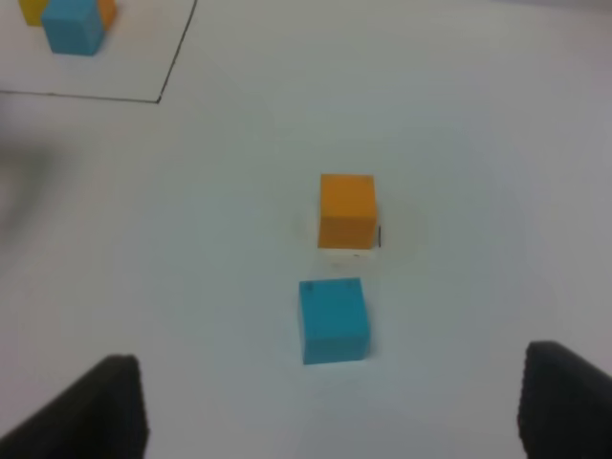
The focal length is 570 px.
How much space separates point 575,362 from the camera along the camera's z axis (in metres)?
0.105

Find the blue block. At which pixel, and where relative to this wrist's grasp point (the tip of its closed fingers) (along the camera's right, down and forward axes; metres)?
(332, 319), offset (0.013, 0.023, 0.238)

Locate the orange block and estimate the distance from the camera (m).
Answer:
(346,209), 0.409 m

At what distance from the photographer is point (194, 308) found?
401 millimetres

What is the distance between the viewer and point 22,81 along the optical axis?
21.84 inches

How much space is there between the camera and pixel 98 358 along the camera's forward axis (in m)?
0.376

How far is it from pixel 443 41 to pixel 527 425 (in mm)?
560

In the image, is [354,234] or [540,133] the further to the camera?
[540,133]

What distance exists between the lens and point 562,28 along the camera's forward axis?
0.634 metres

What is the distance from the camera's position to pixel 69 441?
3.24 inches

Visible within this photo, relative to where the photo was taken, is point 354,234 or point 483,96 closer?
point 354,234

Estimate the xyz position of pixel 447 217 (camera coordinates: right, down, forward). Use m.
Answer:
(0.114, -0.013, 0.459)

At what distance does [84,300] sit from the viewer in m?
0.404

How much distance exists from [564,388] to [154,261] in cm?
35.8

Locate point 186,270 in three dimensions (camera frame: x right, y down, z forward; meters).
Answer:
(-0.086, 0.027, 0.422)

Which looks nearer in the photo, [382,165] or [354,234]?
[354,234]

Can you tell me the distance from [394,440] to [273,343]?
3.86 inches

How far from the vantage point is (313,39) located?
0.613 meters

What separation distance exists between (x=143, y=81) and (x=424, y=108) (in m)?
0.269
